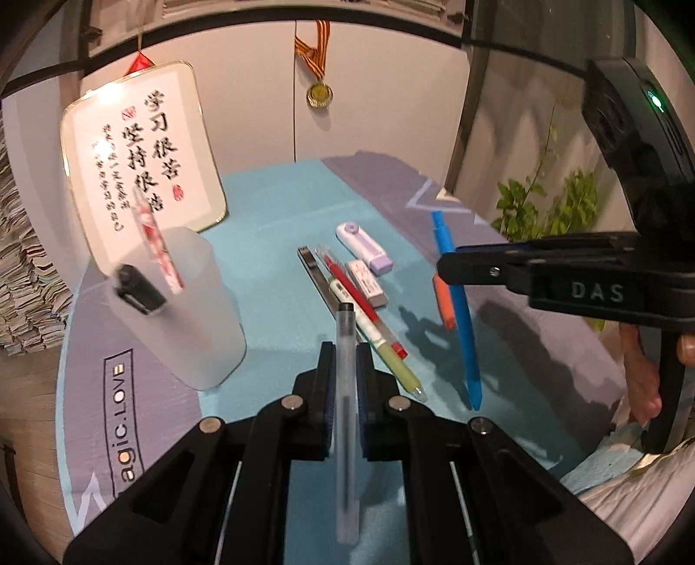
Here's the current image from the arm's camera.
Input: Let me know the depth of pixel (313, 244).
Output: Its depth is about 28.6 centimeters.
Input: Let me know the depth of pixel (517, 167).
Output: Its depth is about 63.1 centimeters.
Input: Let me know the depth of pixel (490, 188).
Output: Its depth is about 79.1 centimeters.
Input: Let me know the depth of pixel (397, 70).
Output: Its depth is about 51.9 centimeters.
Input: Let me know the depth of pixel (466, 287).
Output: Its depth is about 25.8 centimeters.
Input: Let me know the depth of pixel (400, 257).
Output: Its depth is about 28.3 centimeters.
